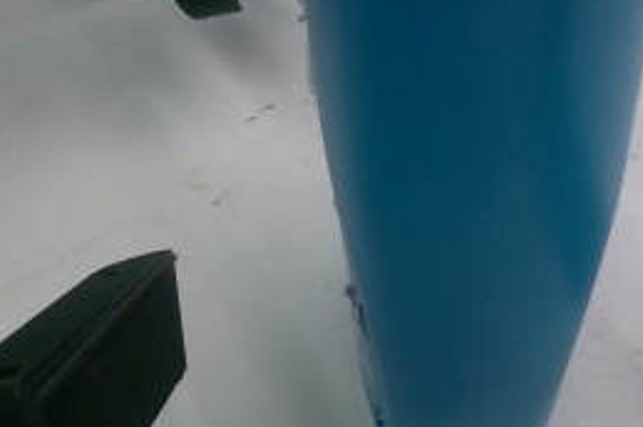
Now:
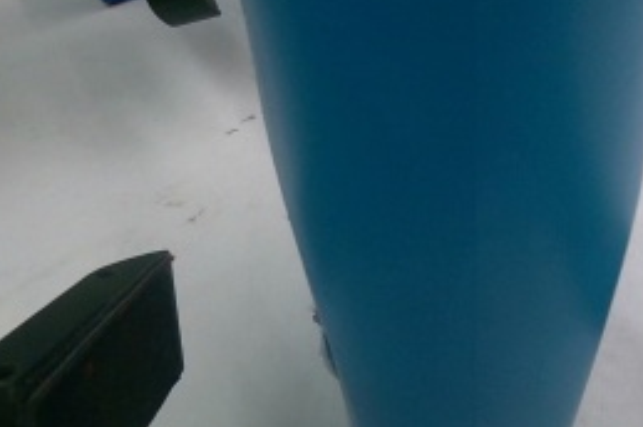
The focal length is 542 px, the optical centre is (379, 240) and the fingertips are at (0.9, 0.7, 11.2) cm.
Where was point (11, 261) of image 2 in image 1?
[46, 238]
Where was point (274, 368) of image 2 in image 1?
[290, 344]
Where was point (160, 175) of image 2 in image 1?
[184, 158]
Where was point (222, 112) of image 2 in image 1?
[241, 101]
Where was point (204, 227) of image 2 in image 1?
[229, 209]
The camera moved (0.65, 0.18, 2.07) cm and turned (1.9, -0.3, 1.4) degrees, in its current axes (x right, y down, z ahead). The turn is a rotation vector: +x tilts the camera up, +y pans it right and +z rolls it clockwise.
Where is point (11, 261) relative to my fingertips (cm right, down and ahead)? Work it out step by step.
Same point in image 1: (46, 238)
Lens distortion: small
With the camera's turn undone = (46, 238) rotated by (-1.9, 0.3, -1.4) degrees = (50, 264)
Parallax in x = 50 - 11 = 39 px
Pixels from centre = 50 - 379 = -329 px
Depth = (focal length · move right - pixels from centre · move ahead) / parallax = (542 · 0.65 - (-329) · 2.07) / 39 = (352.3 - (-681.03)) / 39 = 1033.33 / 39 = 26.5 cm
Right of the camera ≈ -18.2 cm
Down from the camera ≈ 1.1 cm
From the fingertips = (right, down, depth) - fingertips = (-18.2, 1.1, 26.5) - (0.9, 0.7, 11.2) = (-19.1, 0.4, 15.3) cm
Between the fingers? no
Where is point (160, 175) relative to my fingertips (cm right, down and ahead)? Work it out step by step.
Same point in image 1: (184, 158)
Lens distortion: small
With the camera's turn undone = (184, 158) rotated by (-1.9, 0.3, -1.4) degrees = (186, 181)
Parallax in x = 186 - 160 = 26 px
Pixels from centre = 186 - 379 = -193 px
Depth = (focal length · move right - pixels from centre · move ahead) / parallax = (542 · 0.65 - (-193) · 2.07) / 26 = (352.3 - (-399.51)) / 26 = 751.81 / 26 = 28.9 cm
Right of the camera = (x - centre x) · depth / focal length = (160 - 379) · 28.9 / 542 = -11.7 cm
Down from the camera = (y - centre y) · depth / focal length = (175 - 240) · 28.9 / 542 = -3.5 cm
From the fingertips = (right, down, depth) - fingertips = (-11.7, -3.5, 28.9) - (0.9, 0.7, 11.2) = (-12.6, -4.2, 17.7) cm
Between the fingers? no
